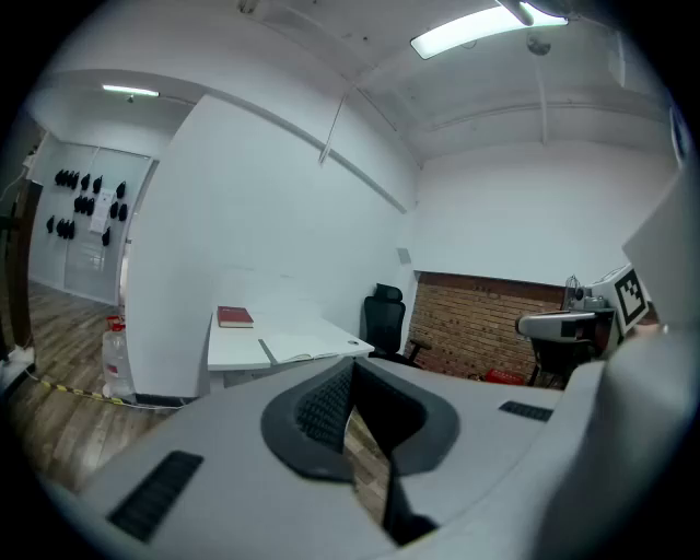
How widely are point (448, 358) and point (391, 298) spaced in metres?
0.947

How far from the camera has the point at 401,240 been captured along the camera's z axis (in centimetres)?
188.5

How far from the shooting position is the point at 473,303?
4.873 feet

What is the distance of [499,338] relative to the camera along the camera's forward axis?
122.6 centimetres

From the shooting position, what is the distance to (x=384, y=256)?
1.757 metres

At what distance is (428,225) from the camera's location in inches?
72.12

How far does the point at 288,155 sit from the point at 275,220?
0.493 m

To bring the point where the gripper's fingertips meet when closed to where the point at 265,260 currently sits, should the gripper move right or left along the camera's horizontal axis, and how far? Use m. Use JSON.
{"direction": "left", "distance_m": 0.558}

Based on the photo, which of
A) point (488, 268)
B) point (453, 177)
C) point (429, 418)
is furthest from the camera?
point (453, 177)

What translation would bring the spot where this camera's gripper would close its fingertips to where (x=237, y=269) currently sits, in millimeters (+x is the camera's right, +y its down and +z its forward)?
(-691, -108, 781)

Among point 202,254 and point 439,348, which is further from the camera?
point 439,348

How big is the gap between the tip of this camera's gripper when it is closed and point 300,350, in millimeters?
641

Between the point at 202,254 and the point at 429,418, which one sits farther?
the point at 202,254

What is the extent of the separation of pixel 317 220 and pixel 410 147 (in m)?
1.794

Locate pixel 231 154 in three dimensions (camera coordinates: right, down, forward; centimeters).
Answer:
(-73.4, -76.6, 74.3)

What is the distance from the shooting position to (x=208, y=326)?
0.795 m

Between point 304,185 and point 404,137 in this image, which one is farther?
point 404,137

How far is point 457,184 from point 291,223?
1913mm

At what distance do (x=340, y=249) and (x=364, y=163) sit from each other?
0.866m

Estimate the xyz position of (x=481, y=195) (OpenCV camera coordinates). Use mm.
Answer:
(1422, -903, 1393)

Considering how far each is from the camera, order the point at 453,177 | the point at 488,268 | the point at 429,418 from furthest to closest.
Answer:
1. the point at 453,177
2. the point at 488,268
3. the point at 429,418

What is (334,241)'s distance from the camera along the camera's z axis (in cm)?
132.2

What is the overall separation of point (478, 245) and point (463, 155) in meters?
1.241

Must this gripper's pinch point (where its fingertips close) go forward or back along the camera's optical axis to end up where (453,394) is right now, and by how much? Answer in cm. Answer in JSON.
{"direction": "back", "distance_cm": 5.8}

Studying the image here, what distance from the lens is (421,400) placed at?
0.052 metres

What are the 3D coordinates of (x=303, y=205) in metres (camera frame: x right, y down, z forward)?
(-0.338, -0.533, 1.113)

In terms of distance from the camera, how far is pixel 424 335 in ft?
5.941
